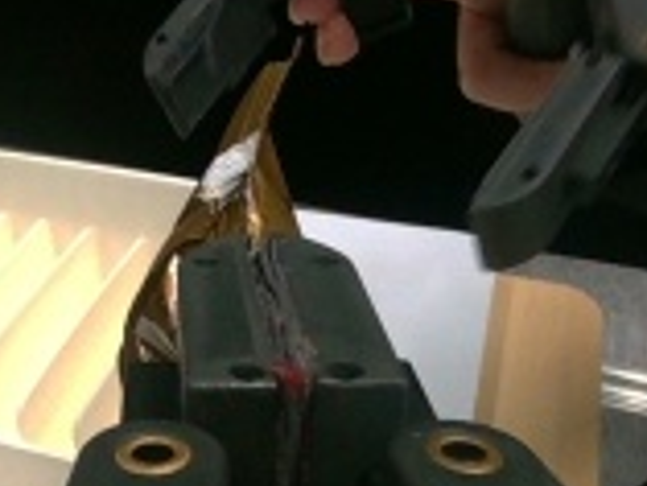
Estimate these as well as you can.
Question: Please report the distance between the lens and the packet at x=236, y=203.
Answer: 12.1cm.

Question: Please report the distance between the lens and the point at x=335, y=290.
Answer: 9.7cm.

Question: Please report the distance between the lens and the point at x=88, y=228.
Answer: 43.3cm.

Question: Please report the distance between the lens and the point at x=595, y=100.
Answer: 17.7cm.

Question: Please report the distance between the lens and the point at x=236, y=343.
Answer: 8.5cm.

